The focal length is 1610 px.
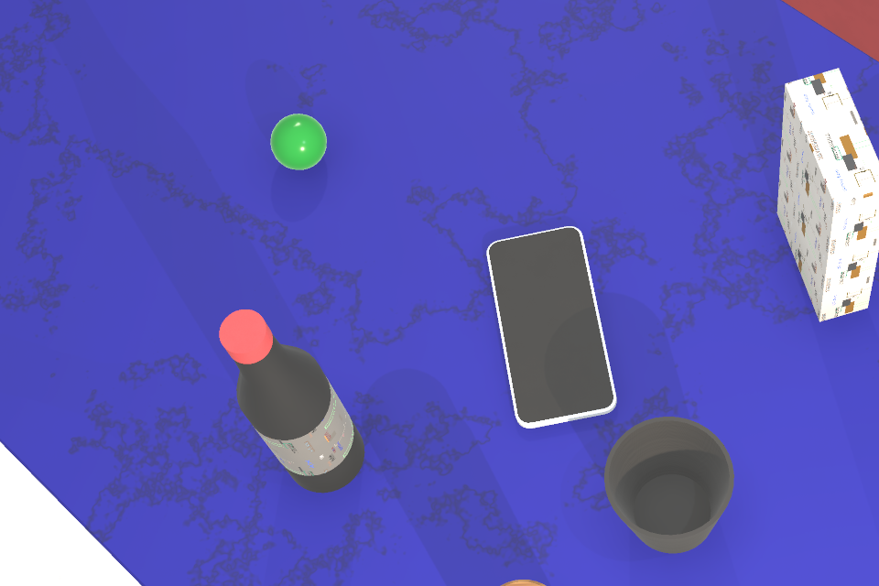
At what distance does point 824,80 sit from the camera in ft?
3.474

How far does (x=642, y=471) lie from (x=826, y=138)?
0.267 meters

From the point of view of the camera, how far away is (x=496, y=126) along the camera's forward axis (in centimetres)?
130.1

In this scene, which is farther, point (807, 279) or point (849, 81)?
point (849, 81)

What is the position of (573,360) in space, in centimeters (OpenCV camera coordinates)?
(10.0, 5.0, 119.6)

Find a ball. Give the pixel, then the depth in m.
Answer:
(298, 141), 1.276 m

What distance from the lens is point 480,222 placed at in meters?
1.266

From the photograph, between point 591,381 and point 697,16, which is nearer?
point 591,381

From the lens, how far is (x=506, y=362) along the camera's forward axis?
120.5cm

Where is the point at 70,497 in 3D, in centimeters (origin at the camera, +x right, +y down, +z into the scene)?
(-28.0, 15.5, 122.3)

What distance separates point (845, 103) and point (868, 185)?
0.205 ft

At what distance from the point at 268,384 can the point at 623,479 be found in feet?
0.854

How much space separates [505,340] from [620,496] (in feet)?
0.543

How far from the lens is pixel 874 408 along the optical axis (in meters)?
1.152

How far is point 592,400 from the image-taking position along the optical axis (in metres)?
1.180

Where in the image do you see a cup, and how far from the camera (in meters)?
[669, 482], 1.149 meters

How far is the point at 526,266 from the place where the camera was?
123.4 centimetres

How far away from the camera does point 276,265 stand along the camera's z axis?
4.197 feet

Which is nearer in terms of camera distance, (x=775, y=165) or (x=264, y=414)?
(x=264, y=414)
